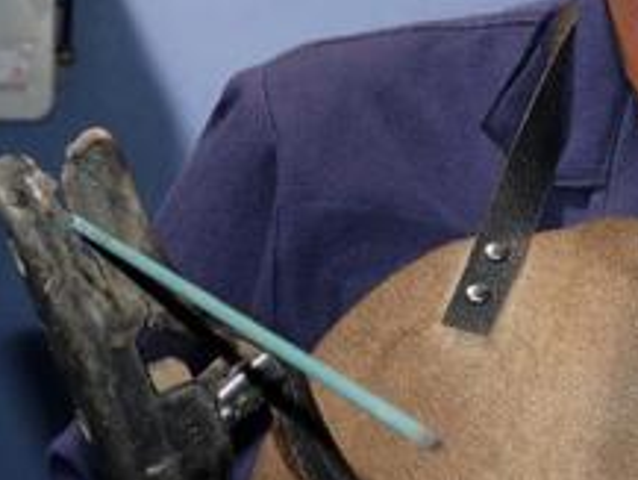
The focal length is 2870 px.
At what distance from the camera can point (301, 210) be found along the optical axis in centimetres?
173

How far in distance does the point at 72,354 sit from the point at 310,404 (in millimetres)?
199

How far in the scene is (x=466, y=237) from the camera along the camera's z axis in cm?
170

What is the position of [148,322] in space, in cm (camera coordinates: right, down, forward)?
(-8, 4, 140)

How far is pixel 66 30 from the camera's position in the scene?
10.9ft

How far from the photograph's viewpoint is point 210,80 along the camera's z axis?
3.33 meters

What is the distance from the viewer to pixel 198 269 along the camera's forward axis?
5.65 feet

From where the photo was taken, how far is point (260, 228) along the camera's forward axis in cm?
174

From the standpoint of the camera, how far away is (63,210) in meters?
1.34

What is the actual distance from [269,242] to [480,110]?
153mm

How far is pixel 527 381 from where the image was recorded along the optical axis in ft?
5.40

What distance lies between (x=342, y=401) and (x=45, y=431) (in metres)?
1.77

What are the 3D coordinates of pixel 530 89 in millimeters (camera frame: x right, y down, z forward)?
(129, -92, 1748)

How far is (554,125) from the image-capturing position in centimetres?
172

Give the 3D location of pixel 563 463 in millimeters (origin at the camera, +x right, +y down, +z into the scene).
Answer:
(138, 127, 1629)

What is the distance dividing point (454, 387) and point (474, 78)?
0.22 metres

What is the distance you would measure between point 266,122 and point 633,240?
0.81 feet
